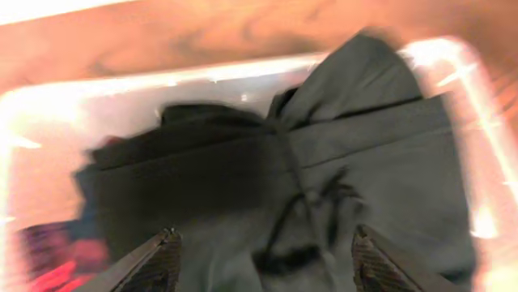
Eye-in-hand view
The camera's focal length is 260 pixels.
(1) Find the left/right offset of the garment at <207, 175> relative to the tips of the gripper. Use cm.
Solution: left: 3.3 centimetres
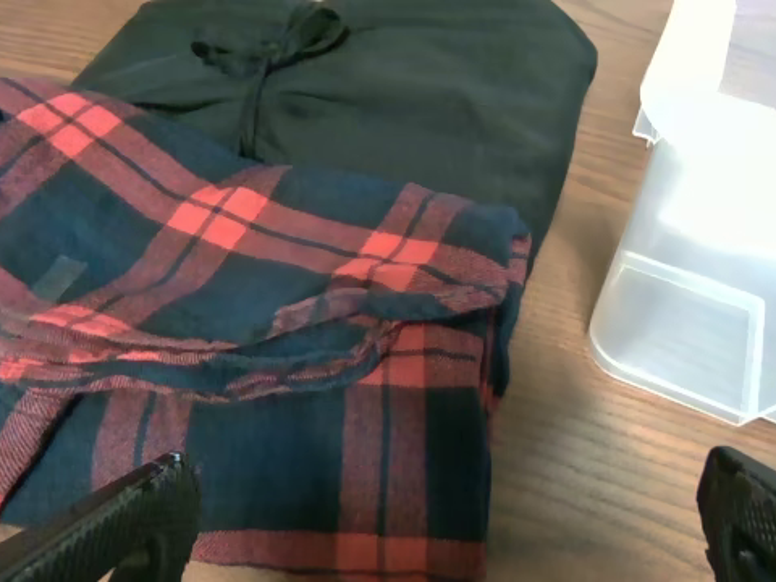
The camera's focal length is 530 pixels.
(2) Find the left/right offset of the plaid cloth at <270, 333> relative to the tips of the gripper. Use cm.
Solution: left: 6.0 centimetres
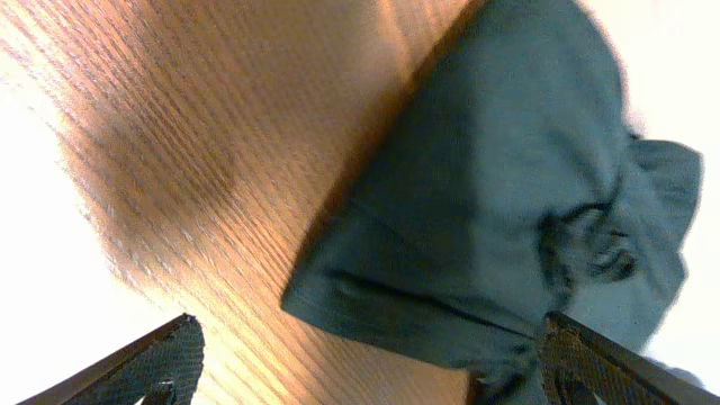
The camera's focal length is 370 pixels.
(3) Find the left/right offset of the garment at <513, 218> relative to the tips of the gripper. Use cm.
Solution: right: 8.1 centimetres
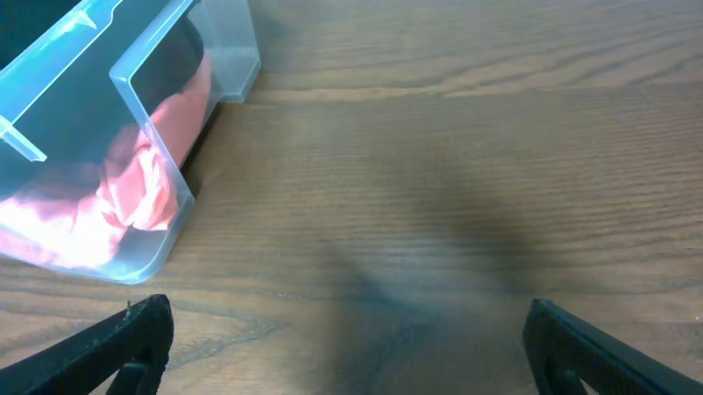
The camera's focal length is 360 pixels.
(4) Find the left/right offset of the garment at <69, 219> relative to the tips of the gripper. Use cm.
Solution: left: 14.6 centimetres
